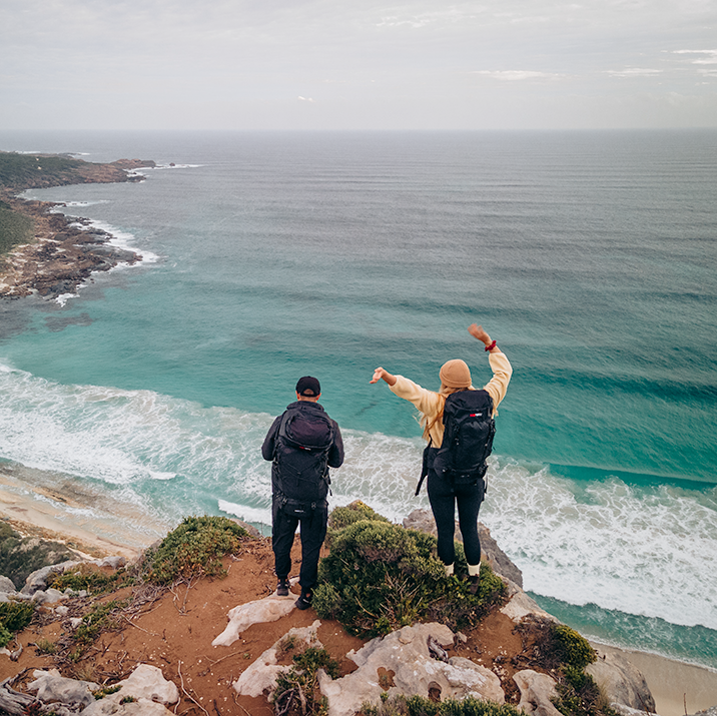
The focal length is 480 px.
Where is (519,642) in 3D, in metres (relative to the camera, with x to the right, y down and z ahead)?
(2.04, 3.61, 6.11)

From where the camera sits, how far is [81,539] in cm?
1673

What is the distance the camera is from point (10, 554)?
13.7m

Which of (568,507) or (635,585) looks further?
(568,507)

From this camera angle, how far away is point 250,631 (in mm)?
6258

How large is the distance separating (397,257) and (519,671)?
46670 mm

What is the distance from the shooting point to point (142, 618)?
675 cm

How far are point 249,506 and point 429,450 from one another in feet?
52.7

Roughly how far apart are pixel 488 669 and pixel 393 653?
1.16 m

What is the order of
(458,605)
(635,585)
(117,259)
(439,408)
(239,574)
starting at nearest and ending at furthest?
1. (439,408)
2. (458,605)
3. (239,574)
4. (635,585)
5. (117,259)

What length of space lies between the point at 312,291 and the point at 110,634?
36.3 metres

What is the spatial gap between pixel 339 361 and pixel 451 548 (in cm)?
2450

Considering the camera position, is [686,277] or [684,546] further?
[686,277]

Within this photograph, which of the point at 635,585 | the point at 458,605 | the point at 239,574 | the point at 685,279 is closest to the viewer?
the point at 458,605

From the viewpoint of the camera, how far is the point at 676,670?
13469 millimetres

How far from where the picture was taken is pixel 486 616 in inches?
255

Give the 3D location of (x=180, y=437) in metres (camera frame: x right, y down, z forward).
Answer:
(-8.83, 3.93, 23.94)

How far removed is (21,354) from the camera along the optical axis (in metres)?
31.0

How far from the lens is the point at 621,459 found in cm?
2183

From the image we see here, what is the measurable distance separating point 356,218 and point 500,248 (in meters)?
23.8

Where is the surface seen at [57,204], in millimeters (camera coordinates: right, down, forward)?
(-46624, -23739, 74625)

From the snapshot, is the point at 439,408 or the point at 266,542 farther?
the point at 266,542

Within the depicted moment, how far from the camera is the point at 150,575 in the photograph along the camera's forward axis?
7.87 metres
